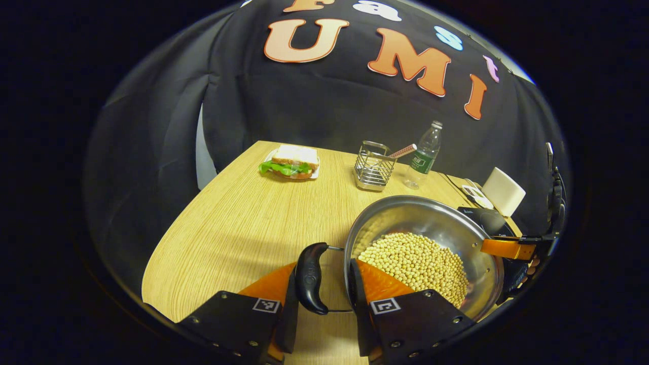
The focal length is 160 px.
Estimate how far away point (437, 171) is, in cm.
71.8
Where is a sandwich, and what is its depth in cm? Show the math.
Position in the image: (294, 162)
Edges: (271, 159), (318, 165)
Apparent size = √((318 - 271)² + (165 - 159)²) = 47 px
True size ≈ 10.6 cm
Depth = focal length × true size / apparent size = 160 × 10.6 / 47 = 36.1 cm
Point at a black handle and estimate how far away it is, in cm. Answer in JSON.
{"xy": [307, 267], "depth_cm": 10.9}
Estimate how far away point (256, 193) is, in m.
0.293
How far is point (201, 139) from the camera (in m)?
0.582
